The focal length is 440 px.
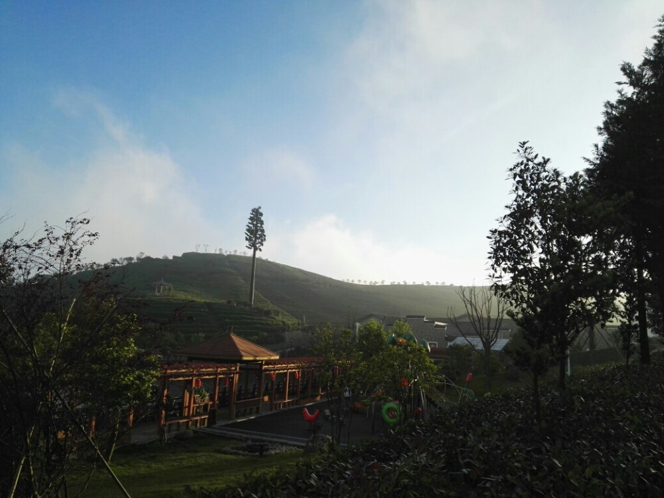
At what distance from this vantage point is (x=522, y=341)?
30.9 meters

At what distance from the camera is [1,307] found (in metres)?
4.84

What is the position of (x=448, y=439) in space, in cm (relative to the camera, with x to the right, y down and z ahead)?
(127, 207, 479)

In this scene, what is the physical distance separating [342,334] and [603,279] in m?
13.4

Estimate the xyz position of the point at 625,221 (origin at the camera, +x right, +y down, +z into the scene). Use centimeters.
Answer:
(528, -50, 794)

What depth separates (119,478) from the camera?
10.9 m

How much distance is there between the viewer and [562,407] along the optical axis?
7633 mm

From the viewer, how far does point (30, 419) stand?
5047 mm

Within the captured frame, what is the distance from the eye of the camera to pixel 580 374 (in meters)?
14.9

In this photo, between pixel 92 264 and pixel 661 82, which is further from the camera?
pixel 661 82

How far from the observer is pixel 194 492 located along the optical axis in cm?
384

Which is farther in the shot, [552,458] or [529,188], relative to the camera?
[529,188]

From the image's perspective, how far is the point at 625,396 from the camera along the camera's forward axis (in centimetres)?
761

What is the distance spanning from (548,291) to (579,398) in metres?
2.40

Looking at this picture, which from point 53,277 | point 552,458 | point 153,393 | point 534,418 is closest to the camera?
point 552,458

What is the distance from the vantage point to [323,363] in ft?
53.2

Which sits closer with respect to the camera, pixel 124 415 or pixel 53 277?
pixel 53 277

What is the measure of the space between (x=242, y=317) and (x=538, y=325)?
176 feet

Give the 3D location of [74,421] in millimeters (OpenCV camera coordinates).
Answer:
(-3075, 2067, 5270)

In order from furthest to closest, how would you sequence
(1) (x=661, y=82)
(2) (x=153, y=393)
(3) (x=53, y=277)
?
(1) (x=661, y=82), (2) (x=153, y=393), (3) (x=53, y=277)

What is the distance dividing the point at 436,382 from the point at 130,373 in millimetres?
11956

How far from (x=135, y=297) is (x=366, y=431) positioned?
49.9 ft

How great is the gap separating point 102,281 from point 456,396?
78.1 feet
